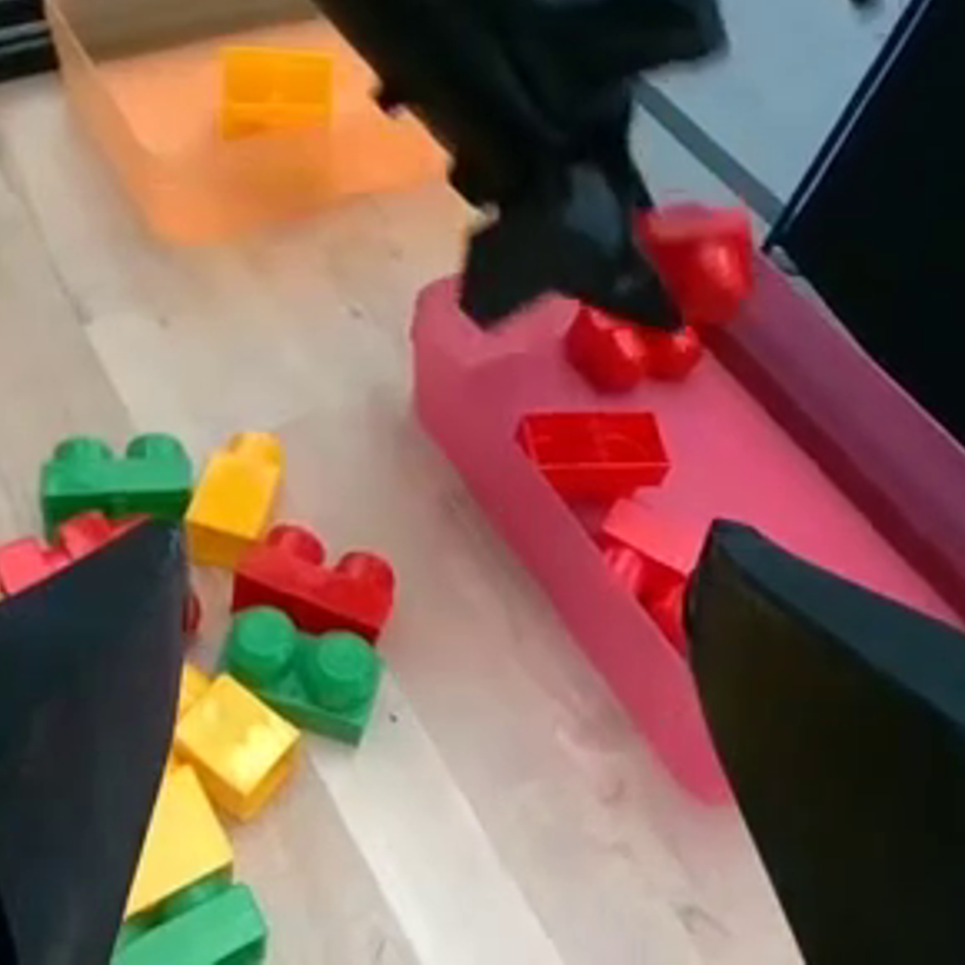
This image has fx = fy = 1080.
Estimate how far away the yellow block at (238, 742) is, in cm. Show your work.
Physical span ≈ 3.5 cm
Edge pixels: (205, 782), (269, 706)
Span in pixels = √((269 − 205)² + (782 − 706)²) = 99 px
Depth = focal length × physical span / span in pixels = 1080 × 3.5 / 99 = 38.2 cm
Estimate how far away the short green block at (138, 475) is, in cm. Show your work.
Physical span ≈ 6.2 cm
Edge pixels: (42, 488), (191, 469)
Span in pixels = √((191 − 42)² + (488 − 469)²) = 150 px
Depth = focal length × physical span / span in pixels = 1080 × 6.2 / 150 = 44.6 cm
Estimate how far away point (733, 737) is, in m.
0.094
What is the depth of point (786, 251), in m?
1.852
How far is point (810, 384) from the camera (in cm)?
52.6
